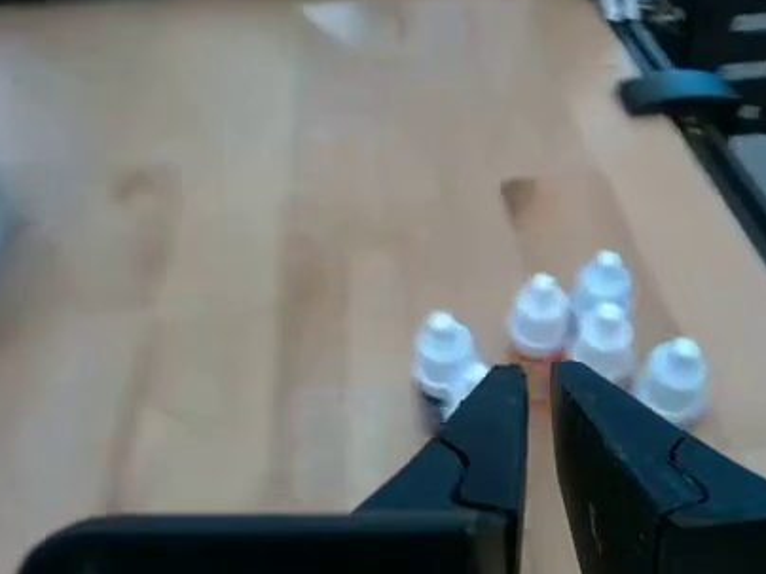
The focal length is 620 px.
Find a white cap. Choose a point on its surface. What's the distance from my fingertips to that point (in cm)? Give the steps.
Where the fingertips would meet: pixel (532, 377), depth ≈ 11.0 cm
White cap: pixel (539, 317), depth ≈ 17.0 cm
Ahead = object depth - fingertip depth = 17.0 - 11.0 = 6.0 cm
Right of the fingertips ≈ 0.8 cm
Down from the fingertips ≈ -0.6 cm
Straight-line distance = √(ahead² + right² + down²) = √(6.0² + 0.8² + (-0.6)²) = 6.1 cm
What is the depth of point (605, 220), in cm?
25.3
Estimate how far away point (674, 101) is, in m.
0.300
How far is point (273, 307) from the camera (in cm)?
22.7
